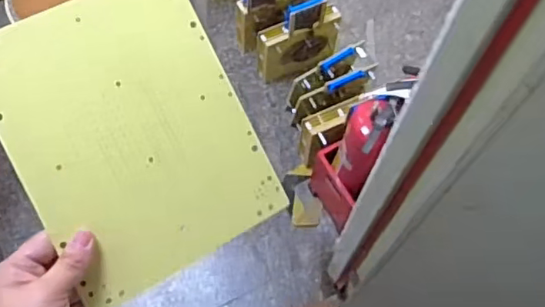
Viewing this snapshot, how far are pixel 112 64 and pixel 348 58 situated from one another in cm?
127.7

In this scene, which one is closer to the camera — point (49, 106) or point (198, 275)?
point (49, 106)

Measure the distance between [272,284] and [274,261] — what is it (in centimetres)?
6.3

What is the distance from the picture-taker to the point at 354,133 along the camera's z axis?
133.0 cm

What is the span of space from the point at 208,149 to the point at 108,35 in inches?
5.22

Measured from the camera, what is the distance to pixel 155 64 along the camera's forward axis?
48.8cm

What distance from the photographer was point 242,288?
5.104 feet

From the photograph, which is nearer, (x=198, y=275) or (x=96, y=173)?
(x=96, y=173)

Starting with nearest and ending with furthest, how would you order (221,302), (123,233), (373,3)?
(123,233) < (221,302) < (373,3)

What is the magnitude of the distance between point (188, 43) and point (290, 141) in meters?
1.30

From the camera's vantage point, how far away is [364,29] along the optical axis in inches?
78.88

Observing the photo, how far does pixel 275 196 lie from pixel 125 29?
0.20m

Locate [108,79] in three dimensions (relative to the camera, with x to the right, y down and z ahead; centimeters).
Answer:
(-14.1, -6.3, 47.6)

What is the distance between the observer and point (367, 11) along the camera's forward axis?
2026mm

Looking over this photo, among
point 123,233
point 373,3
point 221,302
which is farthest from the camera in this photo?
point 373,3

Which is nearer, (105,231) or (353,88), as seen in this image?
(105,231)

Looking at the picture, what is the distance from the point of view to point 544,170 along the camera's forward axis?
49.2 centimetres

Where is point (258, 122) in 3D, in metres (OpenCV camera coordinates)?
(-0.047, -0.098, 1.791)

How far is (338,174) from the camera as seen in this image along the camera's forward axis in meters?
1.46

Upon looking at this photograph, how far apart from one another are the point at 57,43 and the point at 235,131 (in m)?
0.17

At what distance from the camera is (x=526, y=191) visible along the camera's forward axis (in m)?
0.52

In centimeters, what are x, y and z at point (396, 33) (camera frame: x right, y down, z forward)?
(42.5, -41.8, 198.4)

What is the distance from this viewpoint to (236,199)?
51.4 centimetres
